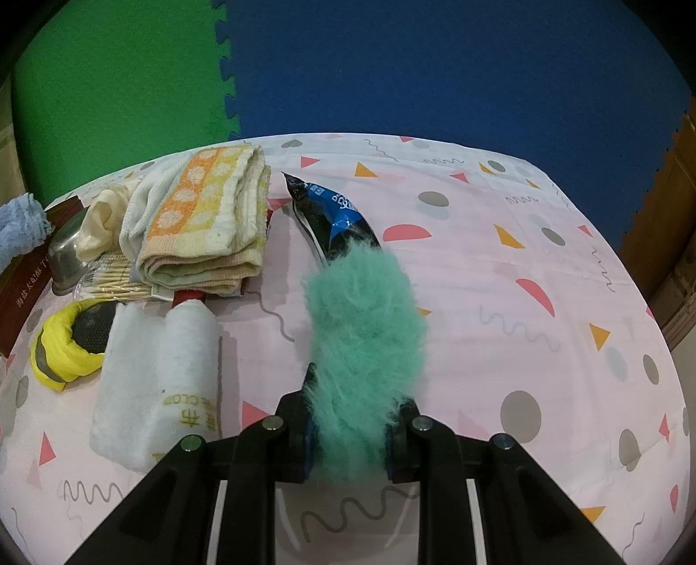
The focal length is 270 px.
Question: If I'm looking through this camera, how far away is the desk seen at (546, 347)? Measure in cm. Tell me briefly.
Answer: The camera is separated from the desk seen at (546, 347) by 13.3 centimetres.

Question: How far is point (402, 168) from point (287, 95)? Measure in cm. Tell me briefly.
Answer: Between point (402, 168) and point (287, 95), the distance is 23.5 centimetres.

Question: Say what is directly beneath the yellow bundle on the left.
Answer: The yellow bundle is resting on the patterned tablecloth.

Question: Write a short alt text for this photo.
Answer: A black gripper holds a fluffy mint-green object above a table covered with a pastel patterned cloth, with towels and other items on the left.

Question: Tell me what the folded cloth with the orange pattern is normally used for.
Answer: It looks like a towel, which is normally used for drying or wiping things.

